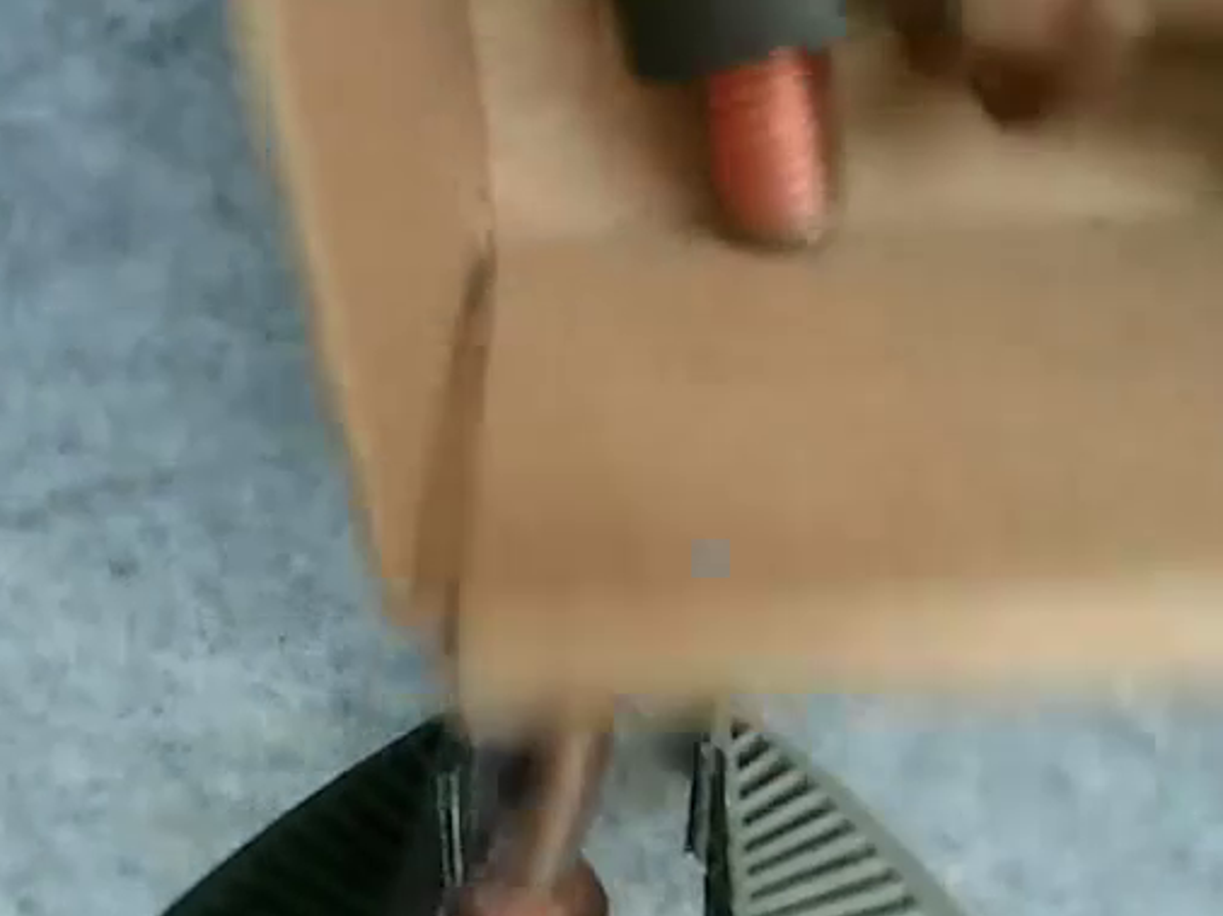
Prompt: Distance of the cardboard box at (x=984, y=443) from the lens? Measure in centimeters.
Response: 6.3 centimeters

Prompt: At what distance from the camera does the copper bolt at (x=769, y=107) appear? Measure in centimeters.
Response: 8.1 centimeters

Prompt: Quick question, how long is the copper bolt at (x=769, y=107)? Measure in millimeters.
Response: 14 millimeters

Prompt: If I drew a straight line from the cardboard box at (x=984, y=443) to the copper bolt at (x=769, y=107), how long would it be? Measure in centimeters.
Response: 3.3 centimeters

